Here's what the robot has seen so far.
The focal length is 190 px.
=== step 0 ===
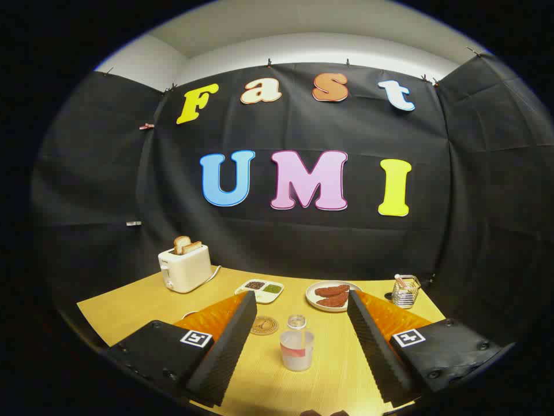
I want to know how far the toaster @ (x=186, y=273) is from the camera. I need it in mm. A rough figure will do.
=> 588 mm
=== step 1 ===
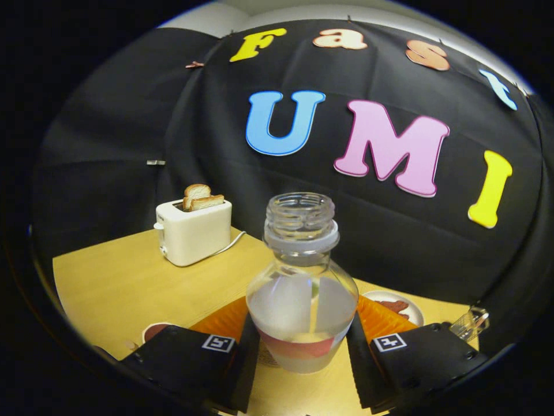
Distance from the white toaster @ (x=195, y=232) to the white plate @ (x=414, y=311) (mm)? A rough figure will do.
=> 594 mm
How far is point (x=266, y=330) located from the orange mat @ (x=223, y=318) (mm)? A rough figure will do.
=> 32 mm
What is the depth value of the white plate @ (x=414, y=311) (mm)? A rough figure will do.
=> 296 mm
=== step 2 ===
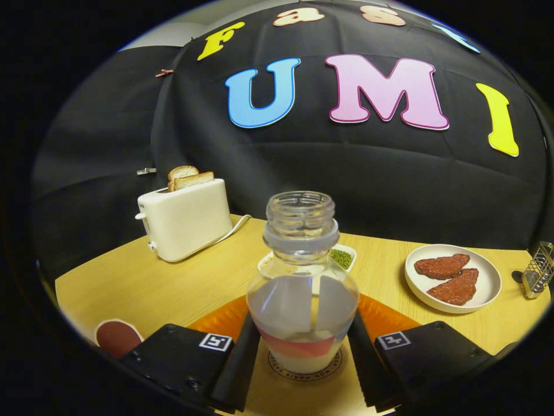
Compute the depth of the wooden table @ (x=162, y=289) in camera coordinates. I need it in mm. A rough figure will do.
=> 264 mm
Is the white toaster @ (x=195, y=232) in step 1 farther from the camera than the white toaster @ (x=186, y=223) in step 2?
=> yep
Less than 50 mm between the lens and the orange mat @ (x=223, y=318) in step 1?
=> nope
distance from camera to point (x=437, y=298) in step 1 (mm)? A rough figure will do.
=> 438 mm
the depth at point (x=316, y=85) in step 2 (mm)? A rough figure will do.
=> 453 mm
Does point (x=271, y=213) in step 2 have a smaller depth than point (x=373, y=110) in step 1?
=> yep
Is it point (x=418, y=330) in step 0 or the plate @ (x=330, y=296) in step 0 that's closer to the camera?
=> point (x=418, y=330) in step 0
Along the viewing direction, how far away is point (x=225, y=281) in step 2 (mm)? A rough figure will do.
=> 291 mm
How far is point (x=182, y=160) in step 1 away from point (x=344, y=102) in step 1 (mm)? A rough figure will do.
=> 862 mm
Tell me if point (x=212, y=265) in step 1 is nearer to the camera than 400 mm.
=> nope
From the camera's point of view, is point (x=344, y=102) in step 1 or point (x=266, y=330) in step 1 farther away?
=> point (x=344, y=102) in step 1
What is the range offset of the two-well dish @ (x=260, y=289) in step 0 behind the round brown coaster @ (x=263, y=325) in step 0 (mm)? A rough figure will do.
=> 226 mm
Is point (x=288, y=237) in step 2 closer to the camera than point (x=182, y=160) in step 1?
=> yep
